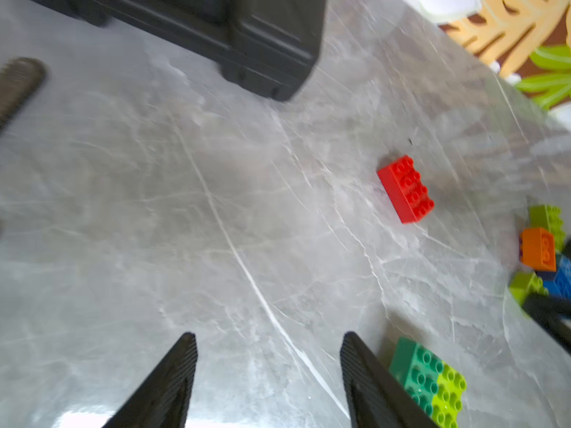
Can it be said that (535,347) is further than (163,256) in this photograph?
Yes

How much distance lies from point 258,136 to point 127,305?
0.546 feet

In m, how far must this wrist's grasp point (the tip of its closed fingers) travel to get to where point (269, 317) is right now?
0.11

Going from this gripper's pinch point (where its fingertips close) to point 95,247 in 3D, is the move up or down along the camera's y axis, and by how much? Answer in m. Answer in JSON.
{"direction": "up", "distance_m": 0.028}

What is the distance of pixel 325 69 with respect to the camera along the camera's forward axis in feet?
0.88

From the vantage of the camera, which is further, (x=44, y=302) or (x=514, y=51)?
(x=514, y=51)

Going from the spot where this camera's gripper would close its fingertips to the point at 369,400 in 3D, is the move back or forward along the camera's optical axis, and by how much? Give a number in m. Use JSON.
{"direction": "back", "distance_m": 0.020}

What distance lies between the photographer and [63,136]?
160 millimetres

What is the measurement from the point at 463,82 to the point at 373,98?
0.19 meters

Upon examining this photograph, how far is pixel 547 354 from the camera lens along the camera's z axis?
1.161 ft

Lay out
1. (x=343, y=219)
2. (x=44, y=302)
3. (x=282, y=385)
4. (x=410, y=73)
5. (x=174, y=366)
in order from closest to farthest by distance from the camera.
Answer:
1. (x=174, y=366)
2. (x=44, y=302)
3. (x=282, y=385)
4. (x=343, y=219)
5. (x=410, y=73)

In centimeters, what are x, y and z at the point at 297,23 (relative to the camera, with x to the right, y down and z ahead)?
(0.8, -13.2, 17.7)

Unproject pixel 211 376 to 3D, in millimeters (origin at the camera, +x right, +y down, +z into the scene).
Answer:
(-56, 114, 178)

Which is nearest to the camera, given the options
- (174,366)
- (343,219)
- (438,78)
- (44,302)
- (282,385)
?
(174,366)

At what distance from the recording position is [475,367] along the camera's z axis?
0.29 m

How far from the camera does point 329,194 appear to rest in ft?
0.81

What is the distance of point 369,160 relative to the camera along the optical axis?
276mm

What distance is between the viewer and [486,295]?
32.1 cm

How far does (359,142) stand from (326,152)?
0.156 ft

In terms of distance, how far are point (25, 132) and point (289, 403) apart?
27.3 centimetres

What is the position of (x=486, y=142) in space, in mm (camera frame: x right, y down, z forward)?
(293, -98, 374)

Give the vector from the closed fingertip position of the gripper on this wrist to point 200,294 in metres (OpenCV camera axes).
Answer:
(-0.060, 0.009, 0.087)

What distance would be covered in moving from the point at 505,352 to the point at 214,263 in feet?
1.22

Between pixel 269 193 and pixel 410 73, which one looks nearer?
pixel 269 193

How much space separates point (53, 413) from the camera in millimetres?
138

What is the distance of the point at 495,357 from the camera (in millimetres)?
310

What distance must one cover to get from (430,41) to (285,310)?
15.81 inches
